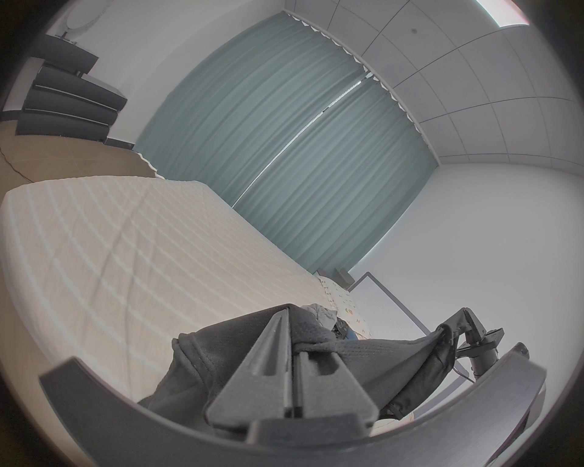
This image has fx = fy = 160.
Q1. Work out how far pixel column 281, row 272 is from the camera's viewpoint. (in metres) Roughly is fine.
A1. 1.1 m

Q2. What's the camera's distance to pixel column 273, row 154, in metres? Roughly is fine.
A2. 1.6 m

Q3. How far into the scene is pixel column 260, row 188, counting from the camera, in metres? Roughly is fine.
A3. 1.7 m

